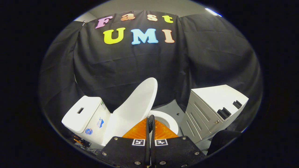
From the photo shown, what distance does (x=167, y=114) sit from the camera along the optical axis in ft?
1.487

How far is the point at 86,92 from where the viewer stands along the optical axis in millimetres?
822

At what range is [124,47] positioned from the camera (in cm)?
81.6

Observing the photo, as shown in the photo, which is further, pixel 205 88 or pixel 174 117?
pixel 174 117

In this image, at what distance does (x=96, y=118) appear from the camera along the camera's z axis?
29.0 centimetres

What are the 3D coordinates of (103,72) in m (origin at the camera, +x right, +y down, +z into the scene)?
(-0.632, -0.227, 0.842)

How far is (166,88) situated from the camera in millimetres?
1178

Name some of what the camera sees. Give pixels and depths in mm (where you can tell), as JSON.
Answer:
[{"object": "tank", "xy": [81, 114]}, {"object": "white drawer cabinet", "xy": [214, 107], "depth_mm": 286}, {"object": "white toilet lid", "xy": [137, 105]}, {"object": "seat ring", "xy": [167, 119]}]

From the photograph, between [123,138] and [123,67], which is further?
[123,67]

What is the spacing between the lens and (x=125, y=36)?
30.37 inches

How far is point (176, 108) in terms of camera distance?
1.130m

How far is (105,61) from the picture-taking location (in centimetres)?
80.8

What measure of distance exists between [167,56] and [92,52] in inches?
42.25

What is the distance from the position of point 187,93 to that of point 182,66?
496mm

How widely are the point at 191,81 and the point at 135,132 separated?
3.662 ft

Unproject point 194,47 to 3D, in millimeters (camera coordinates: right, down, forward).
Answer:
(587, -616, 787)

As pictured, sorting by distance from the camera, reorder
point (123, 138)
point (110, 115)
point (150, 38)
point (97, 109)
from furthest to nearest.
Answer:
1. point (150, 38)
2. point (110, 115)
3. point (97, 109)
4. point (123, 138)

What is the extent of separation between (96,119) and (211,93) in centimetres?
72.3
